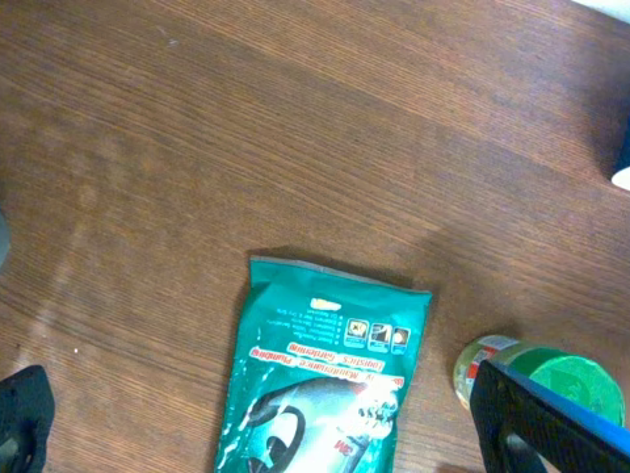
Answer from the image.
### If the camera image were accidentally flipped horizontally once, which side of the gripper would the green packet at [332, 323] be on, left or right?
Left

### If the green-lidded jar stays put and the green packet at [332, 323] is nudged so they touch, which way is the green packet at [332, 323] nudged, right or left, as the camera sees it?
Right

### Hand placement for shoving the green-lidded jar toward the gripper: right or left side of it, from the camera's view?
Right

